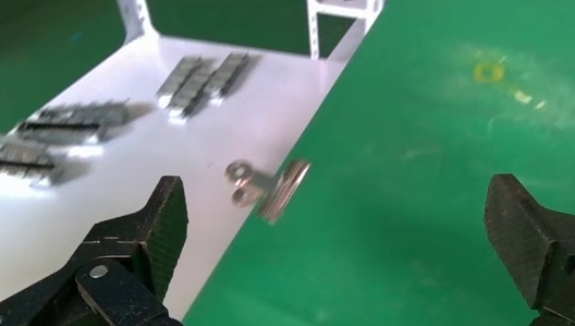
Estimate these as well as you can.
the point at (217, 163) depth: 24.5 inches
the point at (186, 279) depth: 19.6 inches
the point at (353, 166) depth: 17.1 inches
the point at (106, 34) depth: 102.7 inches
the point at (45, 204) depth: 23.5 inches
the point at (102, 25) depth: 106.3 inches
